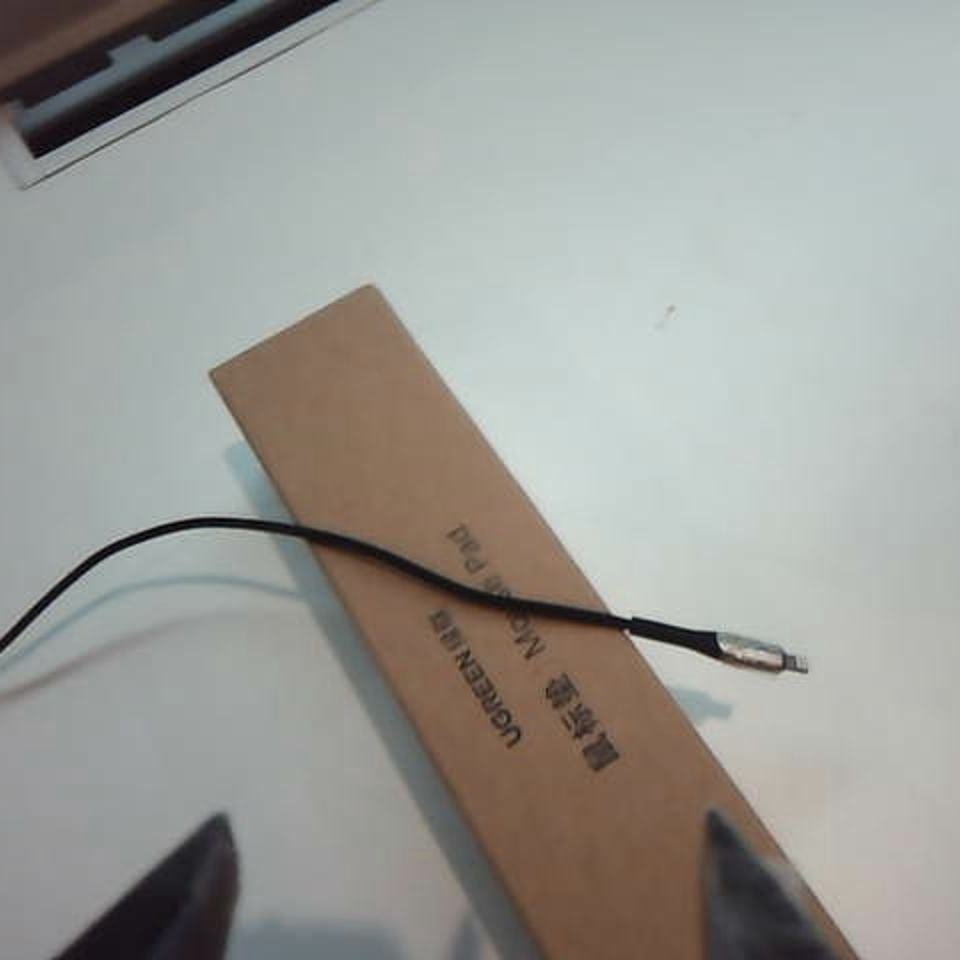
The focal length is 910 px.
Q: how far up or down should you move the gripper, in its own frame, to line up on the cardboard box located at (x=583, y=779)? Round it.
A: down by 11 cm
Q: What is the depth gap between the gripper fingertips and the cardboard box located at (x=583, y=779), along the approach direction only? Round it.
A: ~11 cm
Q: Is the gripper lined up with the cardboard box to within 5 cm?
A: no
